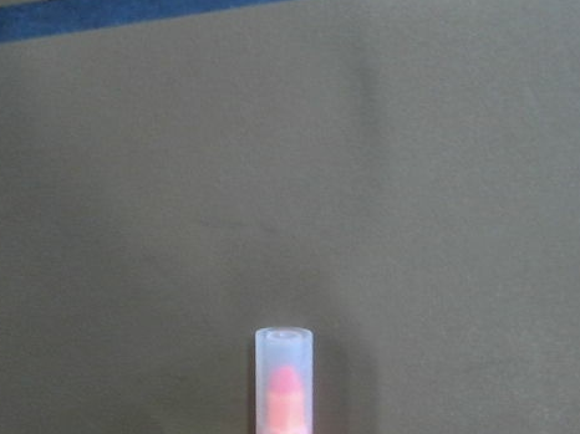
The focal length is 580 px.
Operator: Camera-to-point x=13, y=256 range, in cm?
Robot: 16 centimeters
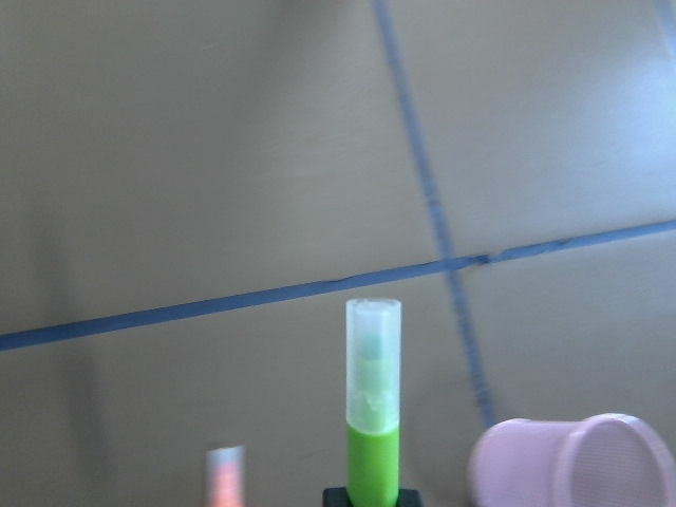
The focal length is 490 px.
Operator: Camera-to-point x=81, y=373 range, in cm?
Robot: 31 centimeters
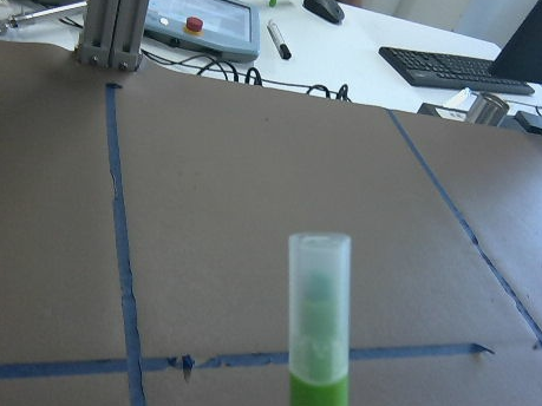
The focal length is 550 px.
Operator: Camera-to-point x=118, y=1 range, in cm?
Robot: 58 centimeters
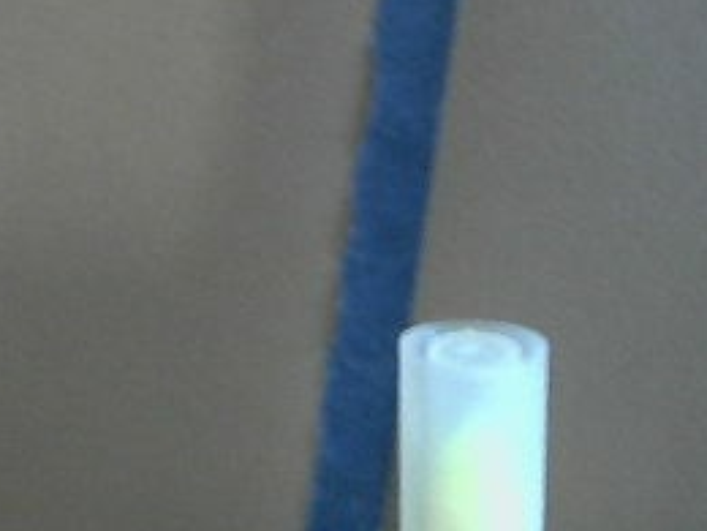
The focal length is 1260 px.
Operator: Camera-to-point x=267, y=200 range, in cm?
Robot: 16 centimeters
